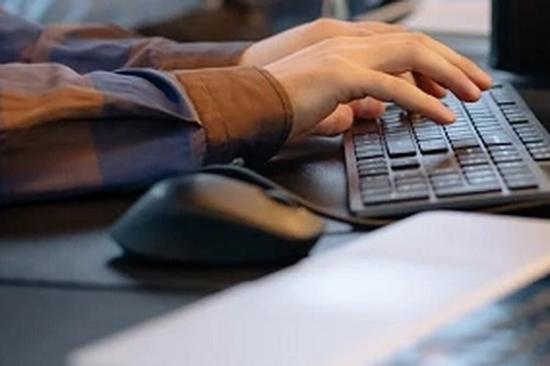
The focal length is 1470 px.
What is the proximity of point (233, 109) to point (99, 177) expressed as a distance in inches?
3.7

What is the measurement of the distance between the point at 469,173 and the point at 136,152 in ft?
0.65

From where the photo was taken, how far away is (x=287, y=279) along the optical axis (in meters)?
0.62

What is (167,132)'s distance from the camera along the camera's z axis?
2.91 feet

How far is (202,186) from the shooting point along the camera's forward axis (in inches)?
28.2

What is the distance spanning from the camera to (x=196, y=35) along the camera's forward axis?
237 centimetres

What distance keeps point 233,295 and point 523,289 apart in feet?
0.39

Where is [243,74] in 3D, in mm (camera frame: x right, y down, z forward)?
(-20, -69, 931)

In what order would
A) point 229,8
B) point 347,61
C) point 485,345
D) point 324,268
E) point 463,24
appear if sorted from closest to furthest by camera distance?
point 485,345 → point 324,268 → point 347,61 → point 463,24 → point 229,8

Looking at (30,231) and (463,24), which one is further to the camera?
(463,24)

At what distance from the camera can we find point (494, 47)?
133 centimetres

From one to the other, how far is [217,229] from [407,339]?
0.19 metres

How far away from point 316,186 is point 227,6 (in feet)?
4.84

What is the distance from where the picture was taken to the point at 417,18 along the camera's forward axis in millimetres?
1698

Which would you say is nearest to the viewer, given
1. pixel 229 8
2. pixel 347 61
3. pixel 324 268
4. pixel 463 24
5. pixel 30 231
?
pixel 324 268

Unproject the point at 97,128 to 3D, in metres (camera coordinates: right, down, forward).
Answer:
(-0.10, -0.03, 0.87)

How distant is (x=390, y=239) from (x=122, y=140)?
0.76 ft

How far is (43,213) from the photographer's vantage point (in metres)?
0.85

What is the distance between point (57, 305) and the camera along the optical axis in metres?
0.67

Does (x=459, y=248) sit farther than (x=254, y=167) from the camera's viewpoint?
No

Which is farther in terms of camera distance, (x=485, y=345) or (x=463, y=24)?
(x=463, y=24)

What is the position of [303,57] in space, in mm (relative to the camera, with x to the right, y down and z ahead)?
(19, -84, 985)

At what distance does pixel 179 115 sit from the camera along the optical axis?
884 mm
